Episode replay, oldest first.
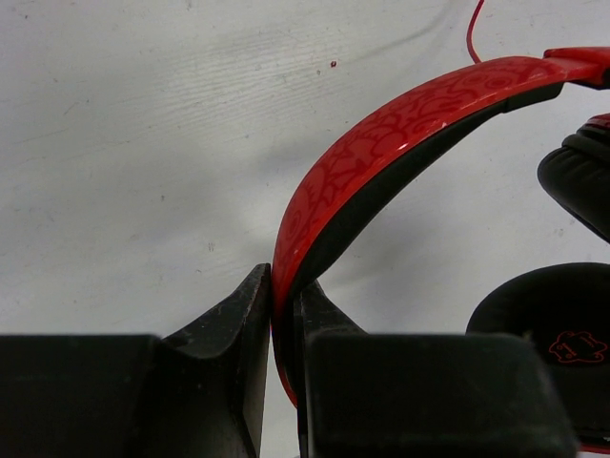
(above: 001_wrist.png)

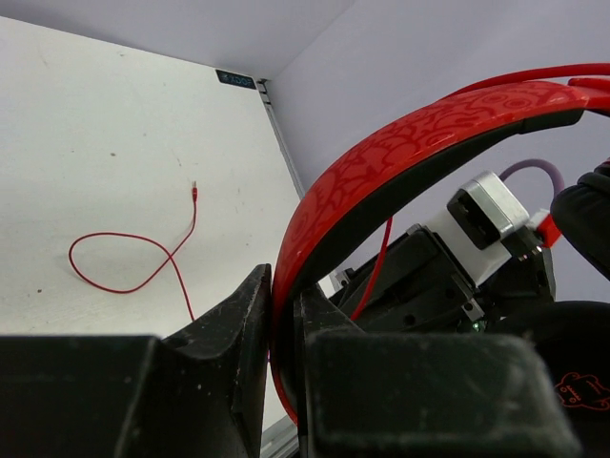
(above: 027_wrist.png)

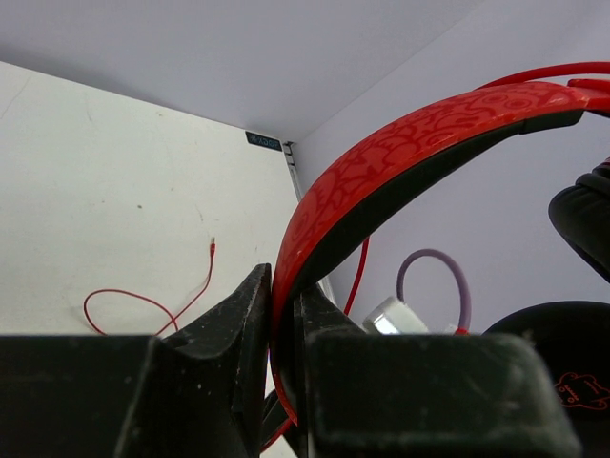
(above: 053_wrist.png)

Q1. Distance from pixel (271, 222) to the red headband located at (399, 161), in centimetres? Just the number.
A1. 70.7

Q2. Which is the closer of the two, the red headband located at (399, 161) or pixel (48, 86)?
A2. red headband located at (399, 161)

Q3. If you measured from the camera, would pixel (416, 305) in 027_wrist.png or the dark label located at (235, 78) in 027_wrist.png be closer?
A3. pixel (416, 305) in 027_wrist.png

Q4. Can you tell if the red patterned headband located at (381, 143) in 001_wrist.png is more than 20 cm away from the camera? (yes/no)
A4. No

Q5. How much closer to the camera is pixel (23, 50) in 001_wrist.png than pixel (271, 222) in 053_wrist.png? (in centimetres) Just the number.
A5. 59.4

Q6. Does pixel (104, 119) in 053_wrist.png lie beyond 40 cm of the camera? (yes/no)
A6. Yes

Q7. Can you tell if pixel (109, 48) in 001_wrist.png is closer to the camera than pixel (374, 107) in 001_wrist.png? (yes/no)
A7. Yes

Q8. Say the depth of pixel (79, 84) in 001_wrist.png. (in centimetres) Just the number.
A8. 21.3

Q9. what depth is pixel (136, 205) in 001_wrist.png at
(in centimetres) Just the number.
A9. 23.7

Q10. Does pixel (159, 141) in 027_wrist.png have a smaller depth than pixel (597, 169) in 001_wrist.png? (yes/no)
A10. No

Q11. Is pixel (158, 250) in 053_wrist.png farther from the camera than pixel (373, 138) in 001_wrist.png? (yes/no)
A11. Yes

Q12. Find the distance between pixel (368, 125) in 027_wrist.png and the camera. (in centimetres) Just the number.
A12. 79.5

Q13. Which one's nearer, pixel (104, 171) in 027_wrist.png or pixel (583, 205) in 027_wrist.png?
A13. pixel (583, 205) in 027_wrist.png

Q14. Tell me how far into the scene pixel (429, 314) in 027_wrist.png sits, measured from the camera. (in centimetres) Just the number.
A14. 25.8

